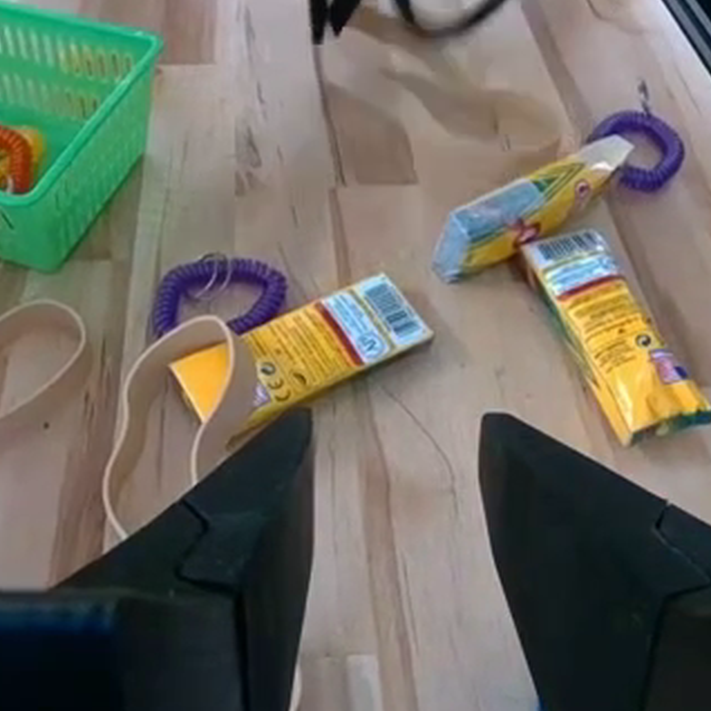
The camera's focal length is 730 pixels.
Question: Distance of the purple coil at 193,278 from the lens in m? Number only.
Answer: 0.306

Question: Jaw opening for the yellow crayon pack at 653,403 in m? Number only.
Answer: 0.030

